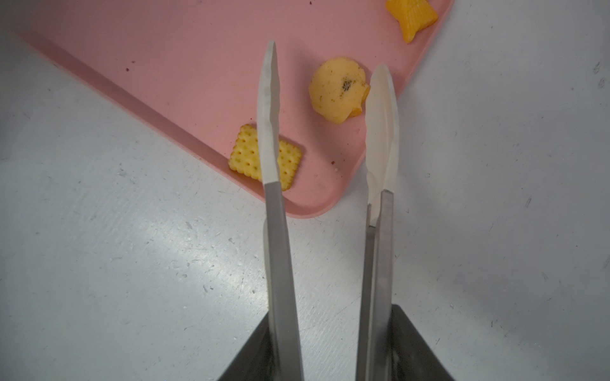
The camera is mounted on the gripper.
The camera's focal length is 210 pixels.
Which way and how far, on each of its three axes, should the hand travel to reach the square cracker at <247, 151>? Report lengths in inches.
2.1 in to the left, 1.8 in up, 3.5 in forward
